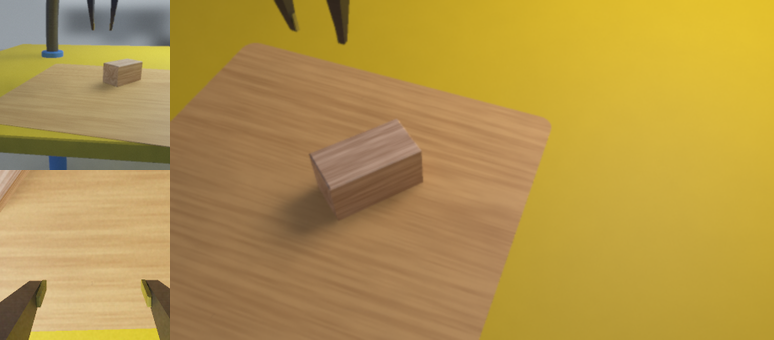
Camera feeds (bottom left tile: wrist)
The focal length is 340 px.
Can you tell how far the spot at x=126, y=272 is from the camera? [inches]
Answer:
10.6 in.
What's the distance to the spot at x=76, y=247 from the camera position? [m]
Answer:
0.262 m.
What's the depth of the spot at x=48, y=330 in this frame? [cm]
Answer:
28.7 cm.
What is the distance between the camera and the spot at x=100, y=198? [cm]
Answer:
24.9 cm.
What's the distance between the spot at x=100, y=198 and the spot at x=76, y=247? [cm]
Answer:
4.3 cm.
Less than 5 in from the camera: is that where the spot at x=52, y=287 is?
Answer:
Nope.
